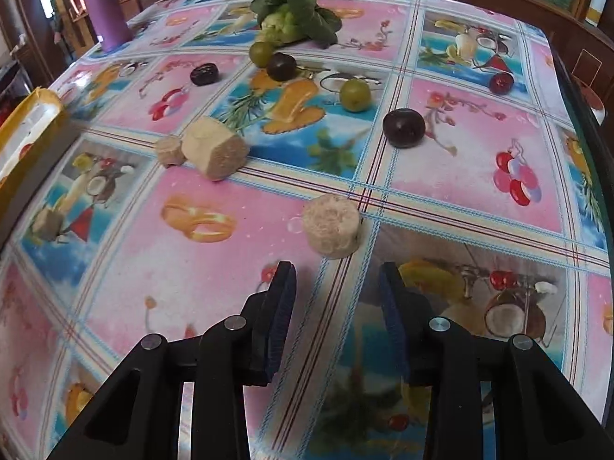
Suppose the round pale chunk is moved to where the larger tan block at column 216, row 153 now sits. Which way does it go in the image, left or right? left
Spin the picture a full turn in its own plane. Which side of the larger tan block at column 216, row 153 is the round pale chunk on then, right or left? right
